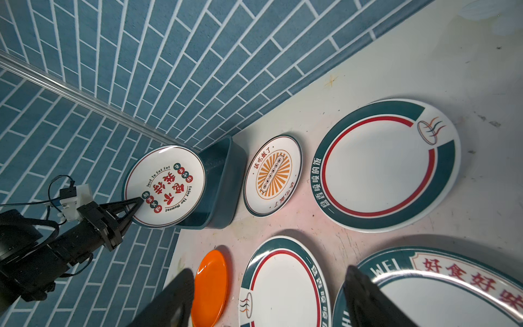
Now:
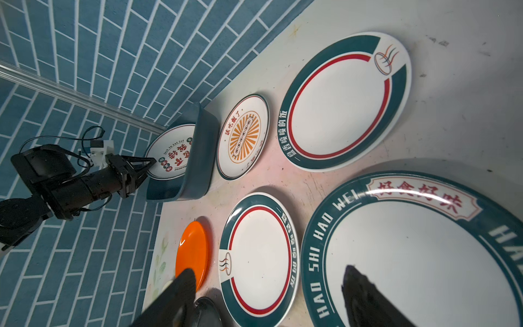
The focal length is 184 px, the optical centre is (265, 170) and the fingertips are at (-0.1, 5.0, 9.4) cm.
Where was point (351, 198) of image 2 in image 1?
[392, 267]
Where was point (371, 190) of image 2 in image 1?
[416, 264]
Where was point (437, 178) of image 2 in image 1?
[494, 271]
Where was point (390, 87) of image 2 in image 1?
[436, 158]
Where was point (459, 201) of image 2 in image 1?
[521, 302]
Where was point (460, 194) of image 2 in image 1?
[522, 295]
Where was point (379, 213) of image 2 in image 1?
[424, 291]
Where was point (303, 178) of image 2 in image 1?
[335, 230]
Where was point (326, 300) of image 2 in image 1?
out of view
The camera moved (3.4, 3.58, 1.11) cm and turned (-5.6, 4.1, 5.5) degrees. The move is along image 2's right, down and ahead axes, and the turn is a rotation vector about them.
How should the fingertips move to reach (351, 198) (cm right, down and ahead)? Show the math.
In image 1: (392, 267)
Lens distortion: small, but non-square pixels can throw off triangulation
Depth ~ 20.4 cm
Right of the camera ~ 9.5 cm
Down from the camera ~ 2.9 cm
From the fingertips = (right, down, depth) - fingertips = (9.5, 2.9, 20.4) - (-0.1, 5.0, 9.4) = (9.6, -2.1, 11.0) cm
Would the fingertips close on that exact spot? no
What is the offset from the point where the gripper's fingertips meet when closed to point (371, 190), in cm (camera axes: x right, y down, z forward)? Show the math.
In image 1: (416, 264)
Lens distortion: small, but non-square pixels can throw off triangulation
Depth ~ 19.1 cm
Right of the camera ~ 11.0 cm
Down from the camera ~ 1.8 cm
From the fingertips = (right, down, depth) - fingertips = (11.0, 1.8, 19.1) - (-0.1, 5.0, 9.4) = (11.1, -3.2, 9.7) cm
Would the fingertips close on that exact spot? no
